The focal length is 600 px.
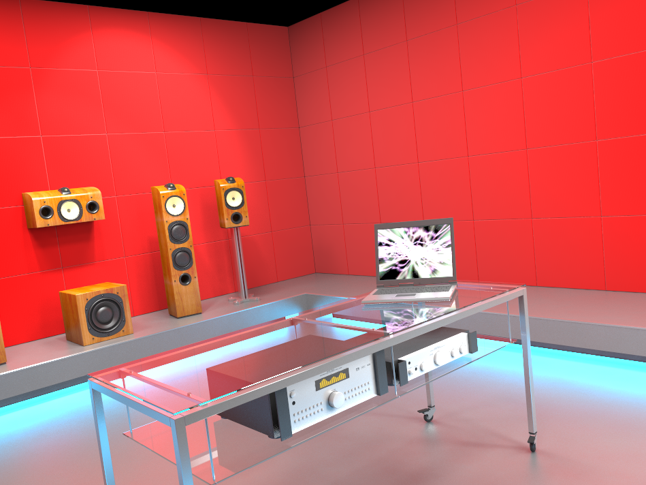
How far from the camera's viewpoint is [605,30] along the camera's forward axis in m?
3.80

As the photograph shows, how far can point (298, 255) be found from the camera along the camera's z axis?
6145 mm

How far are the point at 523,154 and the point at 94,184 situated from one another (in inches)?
129

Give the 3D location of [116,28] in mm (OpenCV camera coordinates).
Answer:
(-1667, -1730, 4900)

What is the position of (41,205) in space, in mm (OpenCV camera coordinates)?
(-2004, -264, 4303)

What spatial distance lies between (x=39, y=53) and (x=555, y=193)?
3891 millimetres

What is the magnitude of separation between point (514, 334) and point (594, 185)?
3.82 feet

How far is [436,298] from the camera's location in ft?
7.33

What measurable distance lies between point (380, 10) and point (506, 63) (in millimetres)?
1332

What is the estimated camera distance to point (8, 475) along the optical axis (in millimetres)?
2785

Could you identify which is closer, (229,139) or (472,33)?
(472,33)

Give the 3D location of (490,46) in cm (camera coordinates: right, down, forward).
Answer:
(122, -143, 441)

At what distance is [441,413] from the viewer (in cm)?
293

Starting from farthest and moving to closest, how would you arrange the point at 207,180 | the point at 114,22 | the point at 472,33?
the point at 207,180 > the point at 114,22 > the point at 472,33

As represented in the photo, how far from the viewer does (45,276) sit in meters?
4.54

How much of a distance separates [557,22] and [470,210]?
1.47 meters

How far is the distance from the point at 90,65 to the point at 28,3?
1.93 feet

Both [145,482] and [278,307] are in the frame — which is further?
[278,307]

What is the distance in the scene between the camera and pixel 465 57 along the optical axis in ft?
15.0

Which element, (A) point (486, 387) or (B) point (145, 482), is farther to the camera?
(A) point (486, 387)

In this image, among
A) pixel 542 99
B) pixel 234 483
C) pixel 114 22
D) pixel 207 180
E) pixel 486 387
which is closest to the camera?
pixel 234 483

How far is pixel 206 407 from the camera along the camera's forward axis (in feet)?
4.77

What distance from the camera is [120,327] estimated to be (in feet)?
14.1
